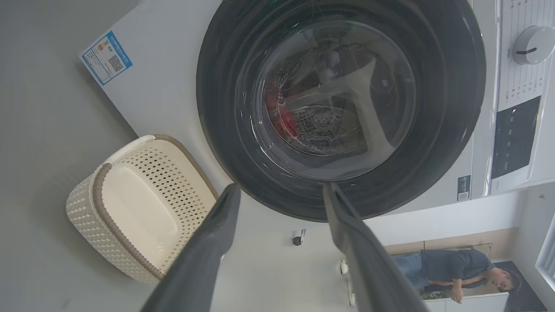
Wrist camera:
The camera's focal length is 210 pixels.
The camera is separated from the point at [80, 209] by 12.4 inches.
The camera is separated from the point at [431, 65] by 12.3 inches.
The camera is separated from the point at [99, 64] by 14.4 inches.
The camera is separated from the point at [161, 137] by 16.5 inches.
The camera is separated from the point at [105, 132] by 16.8 inches.
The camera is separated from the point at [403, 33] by 12.1 inches.
